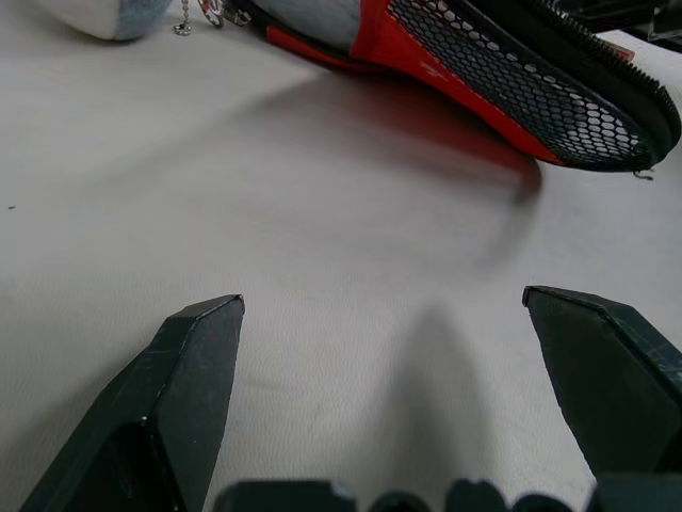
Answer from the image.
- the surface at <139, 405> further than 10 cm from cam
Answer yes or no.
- no
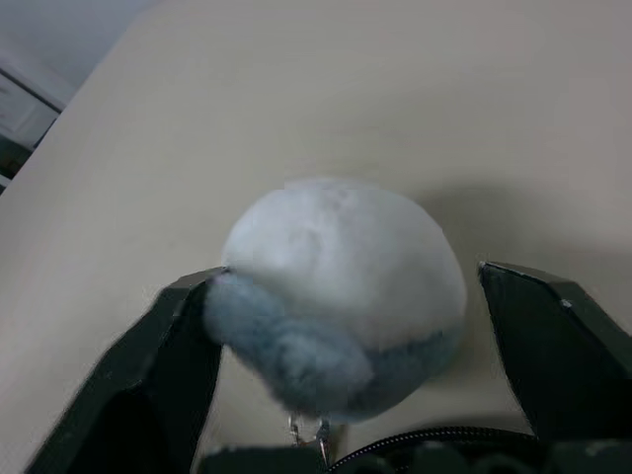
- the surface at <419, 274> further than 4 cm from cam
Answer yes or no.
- yes
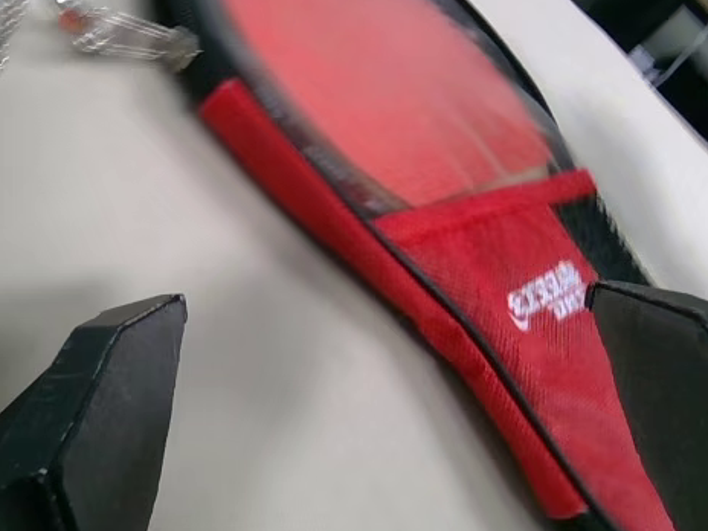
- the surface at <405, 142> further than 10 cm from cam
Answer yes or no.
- yes
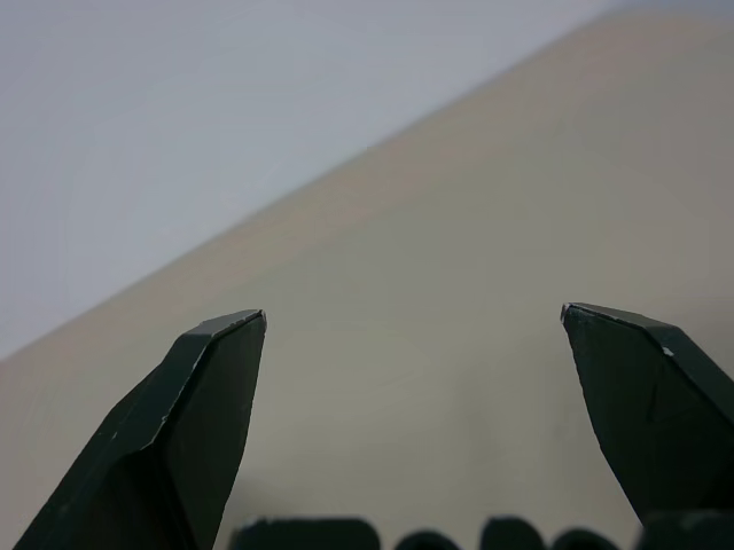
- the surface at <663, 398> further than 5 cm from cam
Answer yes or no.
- yes
